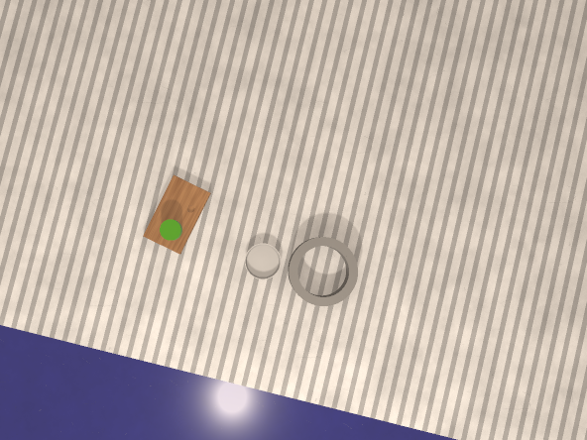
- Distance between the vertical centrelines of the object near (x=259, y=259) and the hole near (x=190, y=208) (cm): 13 cm
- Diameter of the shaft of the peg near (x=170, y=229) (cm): 3 cm
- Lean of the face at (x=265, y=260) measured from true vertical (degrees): 90°
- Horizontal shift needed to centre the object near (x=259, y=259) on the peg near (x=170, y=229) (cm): 15 cm
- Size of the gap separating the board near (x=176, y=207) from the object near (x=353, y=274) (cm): 15 cm
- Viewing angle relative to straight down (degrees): 5°
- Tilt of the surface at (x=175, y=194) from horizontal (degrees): 0°
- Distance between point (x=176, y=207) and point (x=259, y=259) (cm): 15 cm
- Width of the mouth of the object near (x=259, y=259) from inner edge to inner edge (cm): 5 cm
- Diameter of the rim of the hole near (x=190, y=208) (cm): 1 cm
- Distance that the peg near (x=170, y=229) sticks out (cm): 2 cm
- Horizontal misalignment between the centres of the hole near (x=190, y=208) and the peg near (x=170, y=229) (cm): 4 cm
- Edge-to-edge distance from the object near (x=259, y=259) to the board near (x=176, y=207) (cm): 9 cm
